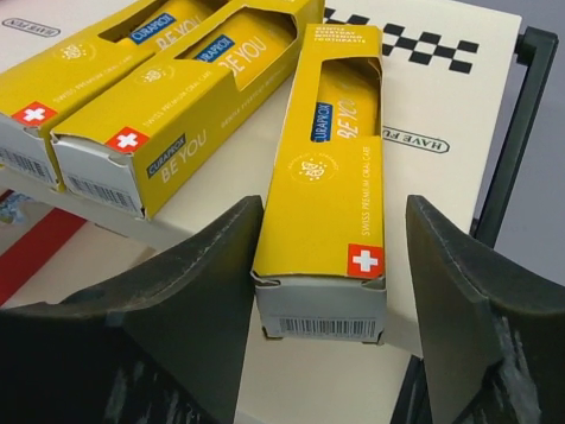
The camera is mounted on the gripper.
Suppose someone nudged the black checkered strip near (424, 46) farther from the gripper. In the camera's view, would it shift left or right?
Answer:
Right.
Turn this photo upside down. Is the gripper then to the left or right of the black checkered strip?
Answer:
Right.
